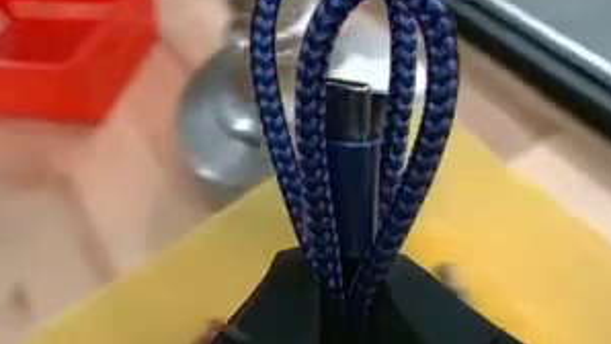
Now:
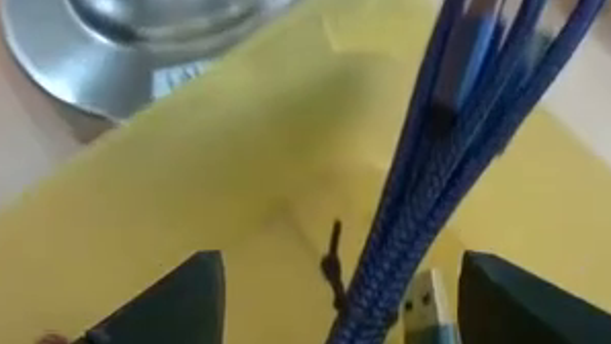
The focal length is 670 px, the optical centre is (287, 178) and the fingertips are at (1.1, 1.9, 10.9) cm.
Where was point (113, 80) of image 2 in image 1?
[248, 168]
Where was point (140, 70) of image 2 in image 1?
[263, 161]
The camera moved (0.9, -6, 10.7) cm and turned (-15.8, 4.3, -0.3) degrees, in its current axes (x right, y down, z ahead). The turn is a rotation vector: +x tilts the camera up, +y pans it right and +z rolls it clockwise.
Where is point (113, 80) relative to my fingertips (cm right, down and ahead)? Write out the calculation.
Match in image 1: (248, 168)
Lens distortion: small
With the camera's turn undone = (248, 168) rotated by (15.8, -4.3, 0.3) degrees = (195, -24)
Disparity in y = -24 - 80 = -104 px
Pixels from centre = -24 - 178 = -202 px
Depth = (focal length * move down - pixels from centre * move ahead) / disparity = (670 * (-6) - (-202) * 10.7) / (-104) = (-4020 - (-2161.4)) / (-104) = -1858.6 / (-104) = 17.9 cm
Right of the camera = (x - centre x) * depth / focal length = (113 - 287) * 17.9 / 670 = -4.6 cm
Down from the camera = (y - centre y) * depth / focal length = (80 - 178) * 17.9 / 670 = -2.6 cm
Offset = (right, down, depth) - fingertips = (-4.6, -2.6, 17.9) - (1.1, 1.9, 10.9) = (-5.7, -4.5, 7.0) cm
Between the fingers? no
